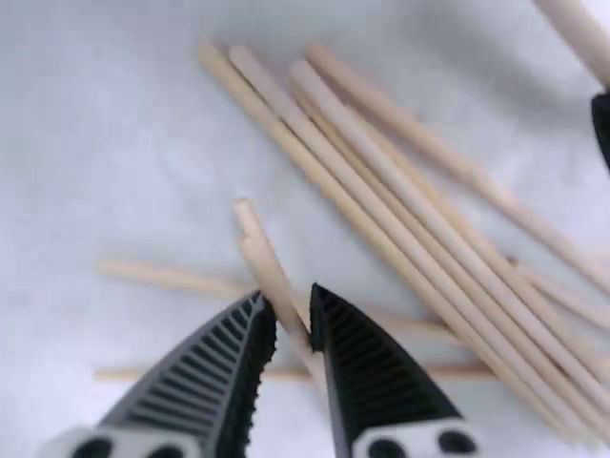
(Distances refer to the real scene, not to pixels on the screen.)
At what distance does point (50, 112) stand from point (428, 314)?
13.9cm

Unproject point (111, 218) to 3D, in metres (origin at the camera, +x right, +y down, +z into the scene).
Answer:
(-0.060, -0.002, 0.141)

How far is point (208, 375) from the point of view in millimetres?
95

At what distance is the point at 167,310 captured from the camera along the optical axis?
15.7 cm

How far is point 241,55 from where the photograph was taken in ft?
0.39

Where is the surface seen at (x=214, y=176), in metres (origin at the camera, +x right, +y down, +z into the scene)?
(-0.025, -0.015, 0.135)

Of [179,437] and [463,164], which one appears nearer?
[179,437]

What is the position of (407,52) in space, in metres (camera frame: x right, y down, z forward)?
(0.030, -0.047, 0.118)

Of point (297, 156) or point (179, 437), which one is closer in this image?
point (179, 437)

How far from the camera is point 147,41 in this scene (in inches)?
4.63

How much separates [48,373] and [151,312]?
0.177ft

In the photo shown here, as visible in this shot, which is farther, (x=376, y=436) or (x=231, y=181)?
(x=231, y=181)

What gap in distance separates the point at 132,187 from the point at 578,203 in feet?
0.46

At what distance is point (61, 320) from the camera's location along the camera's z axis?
0.16 metres

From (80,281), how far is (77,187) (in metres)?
0.04

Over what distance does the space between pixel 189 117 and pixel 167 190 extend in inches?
0.97

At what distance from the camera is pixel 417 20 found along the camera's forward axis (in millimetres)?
114

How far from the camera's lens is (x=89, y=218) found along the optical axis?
14.1cm

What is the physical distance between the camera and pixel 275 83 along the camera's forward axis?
4.78 inches

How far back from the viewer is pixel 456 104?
4.87 inches
